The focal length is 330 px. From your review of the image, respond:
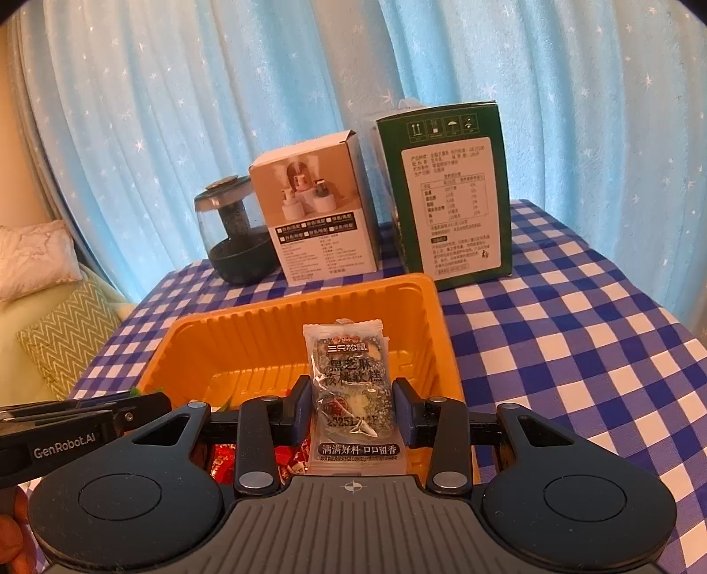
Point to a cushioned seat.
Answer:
[15,317]

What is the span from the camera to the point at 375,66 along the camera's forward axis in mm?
458

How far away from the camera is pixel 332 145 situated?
0.37 m

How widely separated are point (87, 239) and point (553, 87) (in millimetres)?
1629

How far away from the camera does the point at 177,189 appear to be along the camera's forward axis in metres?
0.82

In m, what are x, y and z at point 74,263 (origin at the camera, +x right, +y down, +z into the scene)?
(-1.117, -0.167, 0.972)

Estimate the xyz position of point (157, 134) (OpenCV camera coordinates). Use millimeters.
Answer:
(-542, -476, 717)

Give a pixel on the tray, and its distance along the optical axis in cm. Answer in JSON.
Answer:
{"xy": [283, 327], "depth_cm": 31.0}

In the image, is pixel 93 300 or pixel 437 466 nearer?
pixel 437 466

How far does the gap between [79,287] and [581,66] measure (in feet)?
5.34

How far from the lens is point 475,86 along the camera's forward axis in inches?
18.34

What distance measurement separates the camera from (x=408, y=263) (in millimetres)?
360

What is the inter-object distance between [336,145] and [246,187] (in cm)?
17.8

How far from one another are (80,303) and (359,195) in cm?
113.5

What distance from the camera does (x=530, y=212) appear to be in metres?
0.50

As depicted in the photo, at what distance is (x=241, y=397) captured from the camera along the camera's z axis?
0.31 meters

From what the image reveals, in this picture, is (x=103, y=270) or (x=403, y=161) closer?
(x=403, y=161)

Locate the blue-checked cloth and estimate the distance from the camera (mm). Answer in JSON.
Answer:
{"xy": [575, 345], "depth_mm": 257}

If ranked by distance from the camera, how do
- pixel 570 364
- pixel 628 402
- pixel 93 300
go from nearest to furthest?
1. pixel 628 402
2. pixel 570 364
3. pixel 93 300

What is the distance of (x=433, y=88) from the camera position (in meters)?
0.55
